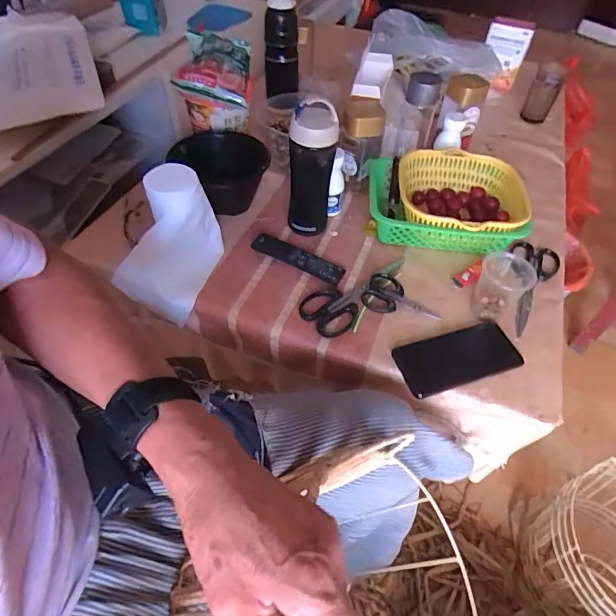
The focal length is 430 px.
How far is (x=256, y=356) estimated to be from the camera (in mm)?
651

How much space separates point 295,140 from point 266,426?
376mm

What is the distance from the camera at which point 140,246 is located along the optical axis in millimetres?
593

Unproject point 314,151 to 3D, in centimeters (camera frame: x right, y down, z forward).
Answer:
(0.9, -21.2, 57.8)

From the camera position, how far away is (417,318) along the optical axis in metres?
0.60

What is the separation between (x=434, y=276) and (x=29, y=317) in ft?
1.73

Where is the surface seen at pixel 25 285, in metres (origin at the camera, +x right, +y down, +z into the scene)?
(-0.210, -0.017, 0.317)

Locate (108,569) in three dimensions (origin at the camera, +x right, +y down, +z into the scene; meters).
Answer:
(-0.155, 0.203, 0.330)

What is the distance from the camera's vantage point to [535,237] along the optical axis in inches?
27.84

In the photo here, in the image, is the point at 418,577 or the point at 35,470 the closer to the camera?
the point at 35,470

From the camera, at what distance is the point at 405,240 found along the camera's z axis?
68.0 cm

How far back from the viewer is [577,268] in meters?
1.01

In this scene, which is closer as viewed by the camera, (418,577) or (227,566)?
(227,566)

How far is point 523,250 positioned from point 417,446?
0.42 meters

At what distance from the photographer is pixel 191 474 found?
0.26 metres

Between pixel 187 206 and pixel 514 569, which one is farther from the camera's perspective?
pixel 514 569

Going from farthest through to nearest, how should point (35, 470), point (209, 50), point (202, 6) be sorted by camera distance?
point (202, 6) > point (209, 50) > point (35, 470)

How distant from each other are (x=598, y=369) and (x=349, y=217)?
2.663ft

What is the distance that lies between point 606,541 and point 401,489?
2.019 ft

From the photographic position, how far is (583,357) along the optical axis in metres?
1.08

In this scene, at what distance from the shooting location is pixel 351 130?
2.270 ft

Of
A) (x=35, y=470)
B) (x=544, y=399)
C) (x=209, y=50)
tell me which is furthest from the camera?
(x=209, y=50)

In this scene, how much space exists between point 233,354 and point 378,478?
0.971 ft
